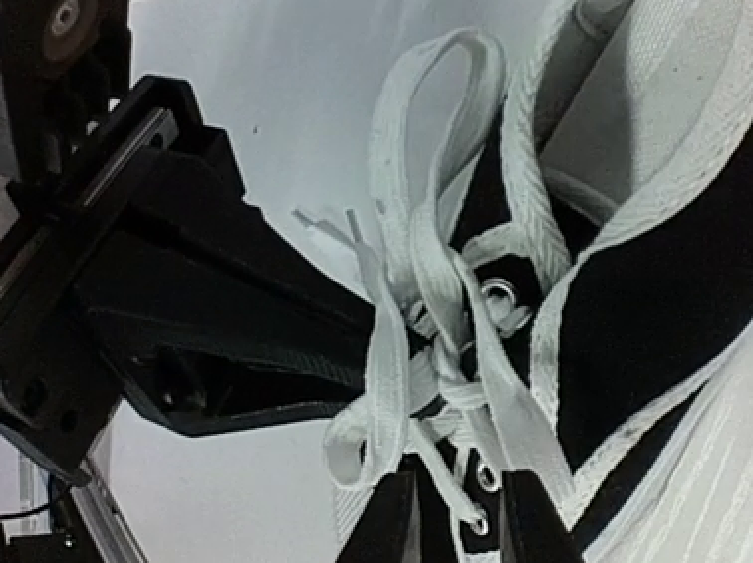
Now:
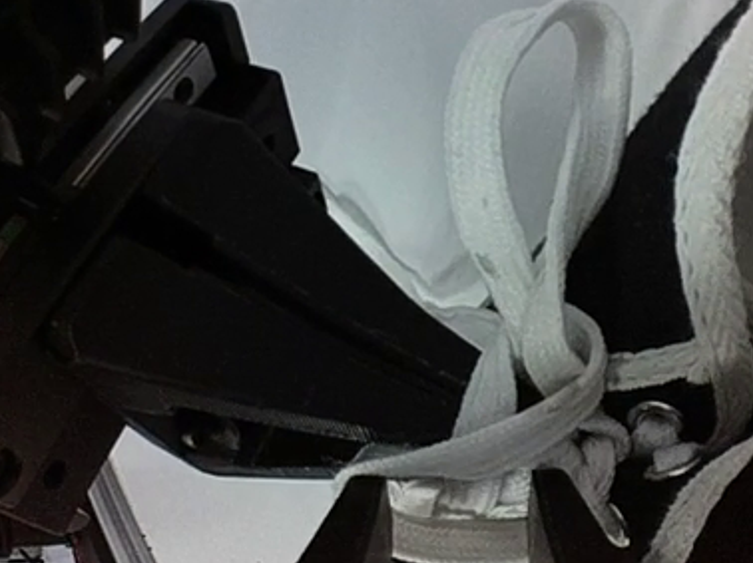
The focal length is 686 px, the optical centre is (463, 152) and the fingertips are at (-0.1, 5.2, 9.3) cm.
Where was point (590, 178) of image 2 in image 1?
[468, 132]
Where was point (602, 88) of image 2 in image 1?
[484, 78]
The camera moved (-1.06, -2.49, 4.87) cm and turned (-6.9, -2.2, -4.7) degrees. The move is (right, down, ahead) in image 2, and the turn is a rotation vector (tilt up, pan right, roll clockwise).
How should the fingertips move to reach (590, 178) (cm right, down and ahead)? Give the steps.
Same point in image 1: (468, 132)
Lens distortion: small
With the camera's turn undone = (468, 132) rotated by (6.9, 2.2, 4.7) degrees = (500, 50)
Shift in y = 50 − 178 = -128 px
Pixels from centre = 50 − 152 = -102 px
Depth = (focal length × move down − pixels from centre × move ahead) / shift = (686 × (-2.49) − (-102) × 4.87) / (-128) = (-1708.14 − (-496.74)) / (-128) = -1211.4 / (-128) = 9.5 cm
Right of the camera = (x − centre x) × depth / focal length = (590 − 463) × 9.5 / 686 = 1.8 cm
Down from the camera = (y − centre y) × depth / focal length = (178 − 152) × 9.5 / 686 = 0.4 cm
Offset = (right, down, depth) − fingertips = (1.8, 0.4, 9.5) − (-0.1, 5.2, 9.3) = (1.9, -4.8, 0.2) cm
Between the fingers? no
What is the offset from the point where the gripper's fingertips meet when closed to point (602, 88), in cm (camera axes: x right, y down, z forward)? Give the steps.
Same point in image 1: (484, 78)
Lens distortion: small
With the camera's turn undone = (484, 78) rotated by (6.9, 2.2, 4.7) degrees = (521, -4)
Shift in y = -4 − 88 = -92 px
Pixels from centre = -4 − 152 = -156 px
Depth = (focal length × move down − pixels from centre × move ahead) / shift = (686 × (-2.49) − (-156) × 4.87) / (-92) = (-1708.14 − (-759.72)) / (-92) = -948.42 / (-92) = 10.3 cm
Right of the camera = (x − centre x) × depth / focal length = (602 − 463) × 10.3 / 686 = 2.1 cm
Down from the camera = (y − centre y) × depth / focal length = (88 − 152) × 10.3 / 686 = -1.0 cm
Offset = (right, down, depth) − fingertips = (2.1, -1.0, 10.3) − (-0.1, 5.2, 9.3) = (2.2, -6.2, 1.0) cm
Between the fingers? no
